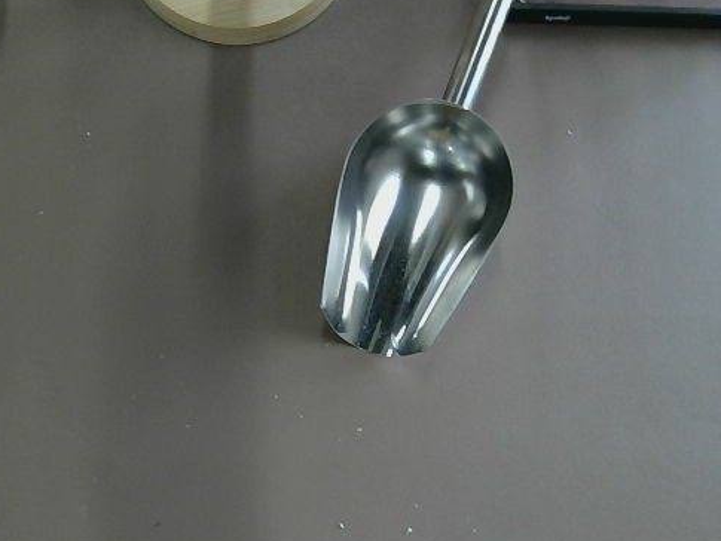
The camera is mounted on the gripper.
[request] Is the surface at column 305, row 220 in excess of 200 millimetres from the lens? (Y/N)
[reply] Y.
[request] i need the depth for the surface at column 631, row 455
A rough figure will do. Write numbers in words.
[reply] Four hundred ten millimetres.
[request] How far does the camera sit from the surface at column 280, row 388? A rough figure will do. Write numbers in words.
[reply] Four hundred seven millimetres.
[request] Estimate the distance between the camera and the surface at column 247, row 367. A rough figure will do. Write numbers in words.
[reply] Four hundred eight millimetres.
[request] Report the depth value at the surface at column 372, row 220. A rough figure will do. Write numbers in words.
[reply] Three hundred ninety-nine millimetres.
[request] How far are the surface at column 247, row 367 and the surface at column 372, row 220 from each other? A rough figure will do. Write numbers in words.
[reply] One hundred fifteen millimetres.
